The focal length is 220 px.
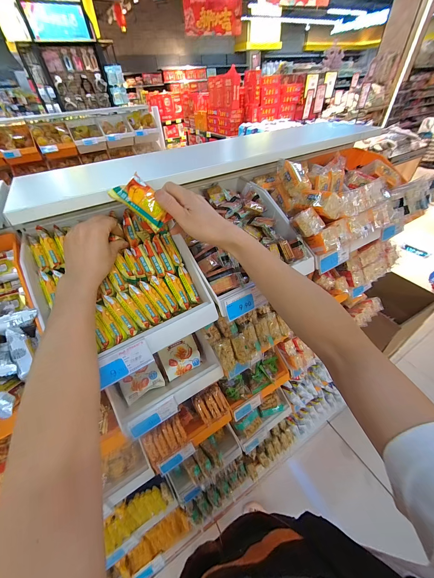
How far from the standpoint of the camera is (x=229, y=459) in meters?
0.68

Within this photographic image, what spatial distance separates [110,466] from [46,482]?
45.3cm

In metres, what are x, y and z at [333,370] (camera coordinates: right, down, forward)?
(0.149, 0.104, 0.279)

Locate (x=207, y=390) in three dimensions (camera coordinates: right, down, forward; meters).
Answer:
(-0.024, 0.267, 0.572)

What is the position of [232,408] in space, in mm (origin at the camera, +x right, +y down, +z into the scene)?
(42, 323, 592)

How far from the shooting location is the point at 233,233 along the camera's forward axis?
292mm

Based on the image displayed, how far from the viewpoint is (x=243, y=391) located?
0.61 metres

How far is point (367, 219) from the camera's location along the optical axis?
41.4 cm

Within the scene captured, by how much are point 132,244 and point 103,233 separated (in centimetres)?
6.7

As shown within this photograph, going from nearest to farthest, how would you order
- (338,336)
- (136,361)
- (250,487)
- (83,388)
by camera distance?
(83,388) < (338,336) < (136,361) < (250,487)

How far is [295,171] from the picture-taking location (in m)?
0.43

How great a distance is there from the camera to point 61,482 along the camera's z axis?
168mm

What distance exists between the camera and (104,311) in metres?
0.34

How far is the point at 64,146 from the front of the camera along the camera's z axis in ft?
4.83

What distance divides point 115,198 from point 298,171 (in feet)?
1.11

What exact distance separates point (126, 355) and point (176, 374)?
0.764ft

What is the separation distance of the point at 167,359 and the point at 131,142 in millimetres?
1928

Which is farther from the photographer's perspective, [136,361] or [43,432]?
[136,361]

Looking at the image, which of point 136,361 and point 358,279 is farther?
point 358,279

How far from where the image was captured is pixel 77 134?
1.55 m

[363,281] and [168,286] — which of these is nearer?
[168,286]

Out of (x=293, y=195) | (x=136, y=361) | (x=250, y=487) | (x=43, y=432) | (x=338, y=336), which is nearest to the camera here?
(x=43, y=432)

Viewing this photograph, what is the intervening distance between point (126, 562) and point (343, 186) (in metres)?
1.18
